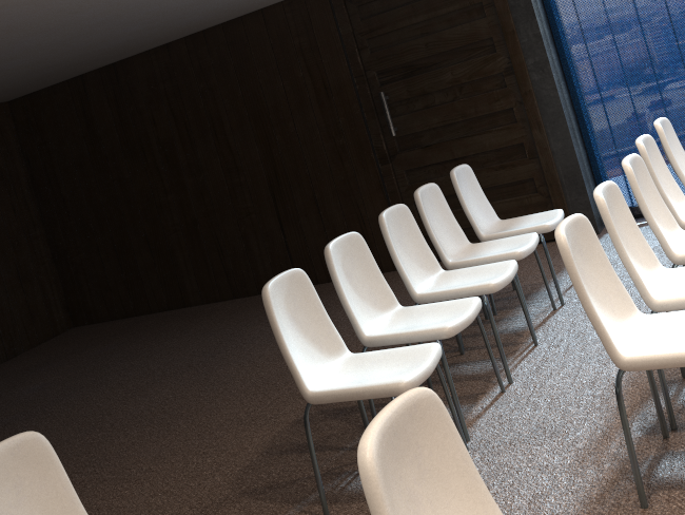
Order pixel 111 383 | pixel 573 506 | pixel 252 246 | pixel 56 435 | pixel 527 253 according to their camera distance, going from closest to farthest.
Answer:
pixel 573 506 → pixel 527 253 → pixel 56 435 → pixel 111 383 → pixel 252 246

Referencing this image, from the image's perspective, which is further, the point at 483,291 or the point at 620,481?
the point at 483,291

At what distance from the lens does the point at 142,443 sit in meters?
5.23

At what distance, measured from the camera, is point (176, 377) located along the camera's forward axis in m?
6.46

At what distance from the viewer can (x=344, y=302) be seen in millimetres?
4219

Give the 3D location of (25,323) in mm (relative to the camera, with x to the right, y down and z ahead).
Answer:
(-3130, 655, 9119)

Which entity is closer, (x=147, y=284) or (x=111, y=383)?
(x=111, y=383)

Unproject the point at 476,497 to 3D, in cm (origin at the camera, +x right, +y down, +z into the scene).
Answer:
(28, 50, 208)

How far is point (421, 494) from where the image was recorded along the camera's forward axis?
1968 mm

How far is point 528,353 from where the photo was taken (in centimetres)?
495

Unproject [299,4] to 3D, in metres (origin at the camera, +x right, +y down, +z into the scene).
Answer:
(-0.35, -2.12, 7.61)

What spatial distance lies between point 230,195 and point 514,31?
2.99 metres

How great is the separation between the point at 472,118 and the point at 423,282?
2781 millimetres

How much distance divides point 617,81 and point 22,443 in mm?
5631

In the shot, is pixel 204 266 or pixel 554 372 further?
pixel 204 266

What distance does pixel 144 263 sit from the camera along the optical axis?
9.05 meters

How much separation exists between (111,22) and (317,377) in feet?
11.2

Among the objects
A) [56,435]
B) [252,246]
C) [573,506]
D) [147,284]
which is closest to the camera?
[573,506]

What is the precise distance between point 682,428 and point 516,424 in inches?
27.2

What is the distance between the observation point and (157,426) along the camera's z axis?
5461 millimetres

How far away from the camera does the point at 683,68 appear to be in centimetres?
678

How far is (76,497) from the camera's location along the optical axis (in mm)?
2620

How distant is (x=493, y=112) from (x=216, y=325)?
9.34 ft
